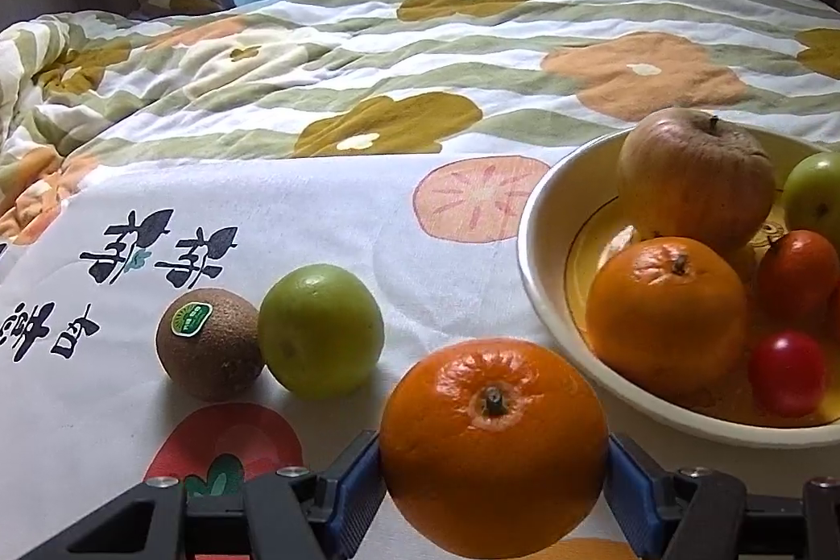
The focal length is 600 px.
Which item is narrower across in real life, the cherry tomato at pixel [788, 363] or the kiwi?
The cherry tomato.
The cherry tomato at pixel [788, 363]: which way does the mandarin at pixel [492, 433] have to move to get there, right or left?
Right.
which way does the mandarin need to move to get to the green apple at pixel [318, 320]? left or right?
Left.
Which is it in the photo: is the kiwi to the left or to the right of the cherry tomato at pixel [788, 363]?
Left.
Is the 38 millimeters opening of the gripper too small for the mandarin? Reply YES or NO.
YES.
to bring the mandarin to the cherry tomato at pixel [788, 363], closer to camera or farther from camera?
Farther.
